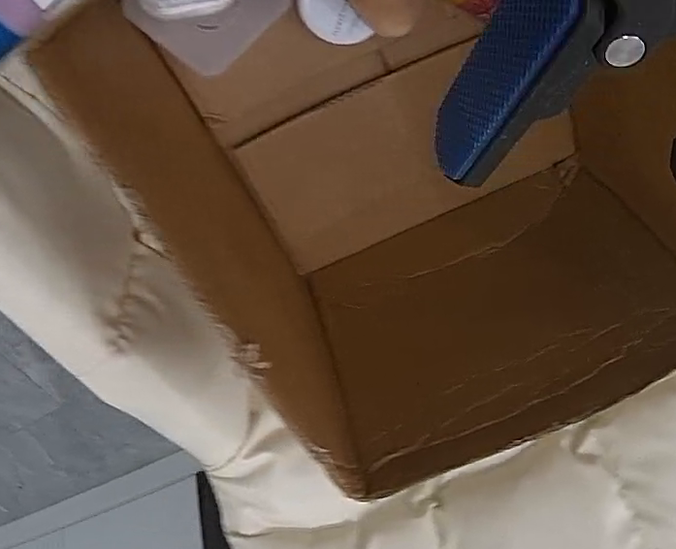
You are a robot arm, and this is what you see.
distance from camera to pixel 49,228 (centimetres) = 32.8
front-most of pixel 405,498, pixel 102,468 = pixel 405,498
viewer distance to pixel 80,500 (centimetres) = 123.4
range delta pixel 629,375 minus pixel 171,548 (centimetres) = -72.9
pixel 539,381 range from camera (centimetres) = 35.7
